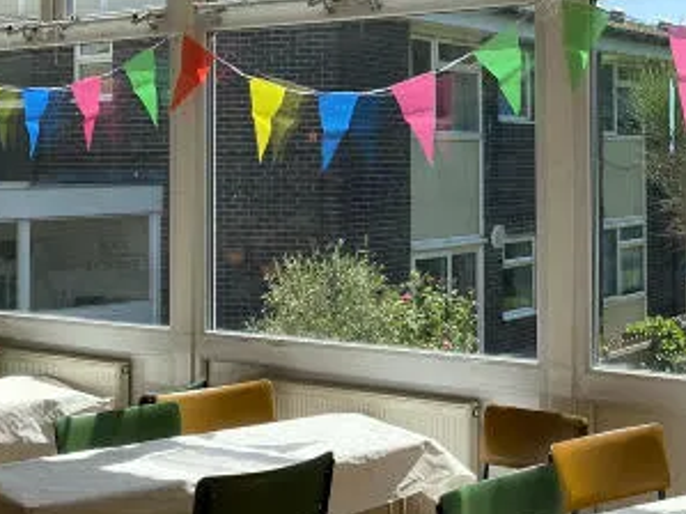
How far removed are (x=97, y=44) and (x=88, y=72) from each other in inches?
5.7

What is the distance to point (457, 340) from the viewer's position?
195 inches

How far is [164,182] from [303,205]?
2.52ft

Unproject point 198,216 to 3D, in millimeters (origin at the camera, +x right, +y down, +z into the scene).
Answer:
(-609, -170, 5822)

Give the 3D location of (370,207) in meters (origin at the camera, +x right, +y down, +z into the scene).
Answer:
(0.11, -0.20, 5.30)

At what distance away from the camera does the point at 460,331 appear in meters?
4.95

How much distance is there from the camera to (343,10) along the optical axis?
5.31m

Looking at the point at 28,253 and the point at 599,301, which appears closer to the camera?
the point at 599,301

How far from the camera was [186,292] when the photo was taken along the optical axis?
19.2 feet

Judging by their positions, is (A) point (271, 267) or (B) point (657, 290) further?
(A) point (271, 267)

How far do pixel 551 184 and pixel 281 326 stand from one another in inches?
60.9

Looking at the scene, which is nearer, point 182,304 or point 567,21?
point 567,21

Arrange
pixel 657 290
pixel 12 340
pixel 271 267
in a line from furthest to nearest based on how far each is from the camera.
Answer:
1. pixel 12 340
2. pixel 271 267
3. pixel 657 290

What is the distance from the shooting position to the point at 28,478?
3.83 meters

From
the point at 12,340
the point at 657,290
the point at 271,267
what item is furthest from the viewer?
the point at 12,340

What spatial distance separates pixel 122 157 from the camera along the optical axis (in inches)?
244

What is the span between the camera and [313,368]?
540 cm

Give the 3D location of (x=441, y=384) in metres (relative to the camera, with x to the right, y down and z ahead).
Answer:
(0.37, 0.48, 4.92)

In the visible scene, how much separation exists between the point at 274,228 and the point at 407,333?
84 cm

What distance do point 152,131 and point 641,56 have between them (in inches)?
98.2

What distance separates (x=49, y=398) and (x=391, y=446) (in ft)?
5.77

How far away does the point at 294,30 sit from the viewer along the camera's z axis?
5.54m

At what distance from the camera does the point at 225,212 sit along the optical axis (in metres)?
5.82
